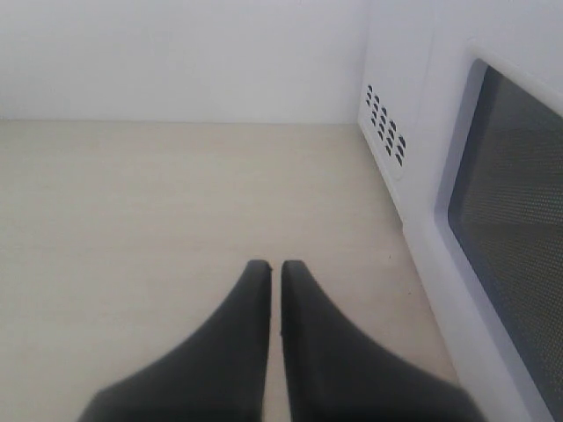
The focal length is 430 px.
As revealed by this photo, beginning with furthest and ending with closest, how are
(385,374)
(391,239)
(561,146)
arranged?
1. (391,239)
2. (561,146)
3. (385,374)

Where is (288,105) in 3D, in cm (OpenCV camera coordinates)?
(1.4, -12.7, 64.2)

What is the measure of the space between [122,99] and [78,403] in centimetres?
45.2

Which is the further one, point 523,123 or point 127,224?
point 127,224

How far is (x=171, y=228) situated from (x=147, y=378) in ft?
1.31

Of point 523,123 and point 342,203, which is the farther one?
point 342,203

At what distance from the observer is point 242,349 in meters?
0.07

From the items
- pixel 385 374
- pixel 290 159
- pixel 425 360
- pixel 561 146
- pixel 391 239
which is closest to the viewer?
pixel 385 374

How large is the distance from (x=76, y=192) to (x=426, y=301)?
15.49 inches

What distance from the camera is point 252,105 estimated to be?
642mm

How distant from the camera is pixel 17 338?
333 millimetres

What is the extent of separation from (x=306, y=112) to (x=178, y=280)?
0.35m

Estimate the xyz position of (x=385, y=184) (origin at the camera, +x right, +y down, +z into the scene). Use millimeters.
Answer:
(129, -9, 528)

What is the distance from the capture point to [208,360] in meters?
0.07

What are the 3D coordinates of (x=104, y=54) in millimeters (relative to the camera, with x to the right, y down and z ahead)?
(-241, -187, 599)

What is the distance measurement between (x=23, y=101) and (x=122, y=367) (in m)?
0.49

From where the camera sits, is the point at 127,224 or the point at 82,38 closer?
the point at 127,224

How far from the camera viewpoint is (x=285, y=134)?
64.1 centimetres

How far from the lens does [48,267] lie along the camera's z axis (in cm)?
39.9

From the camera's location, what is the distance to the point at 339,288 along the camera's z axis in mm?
380

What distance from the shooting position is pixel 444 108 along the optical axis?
0.34 meters

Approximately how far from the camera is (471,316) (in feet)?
0.95
